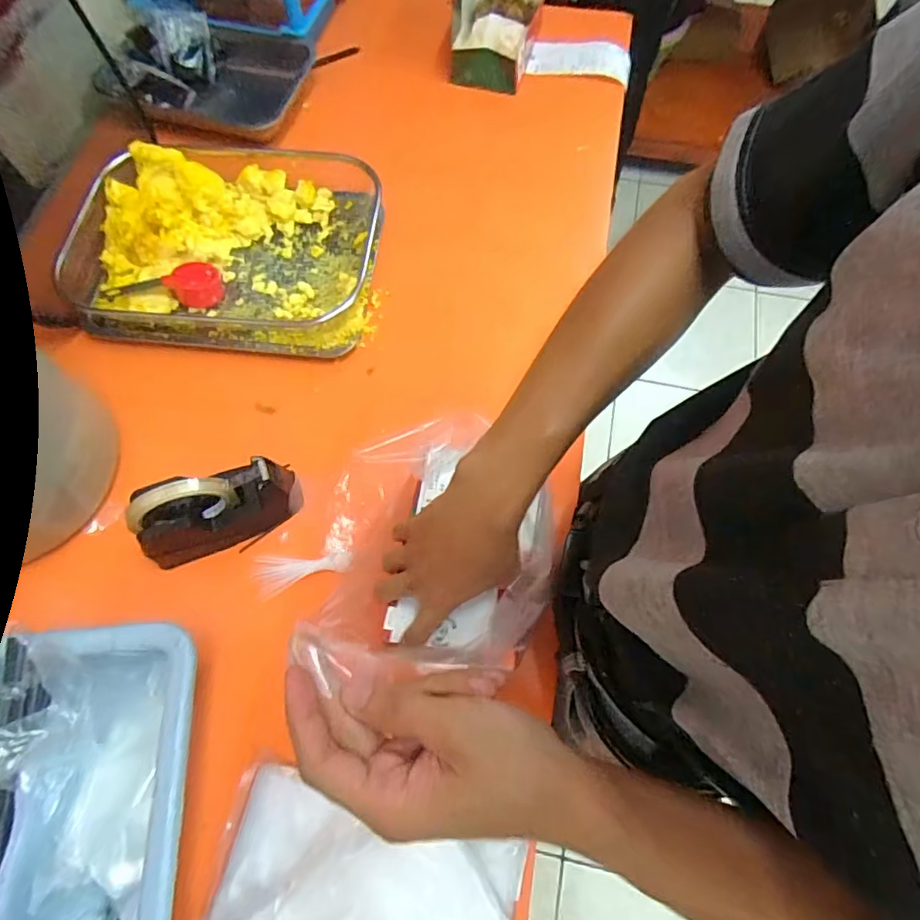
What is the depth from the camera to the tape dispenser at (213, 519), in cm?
52.7
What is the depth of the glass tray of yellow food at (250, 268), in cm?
67.0
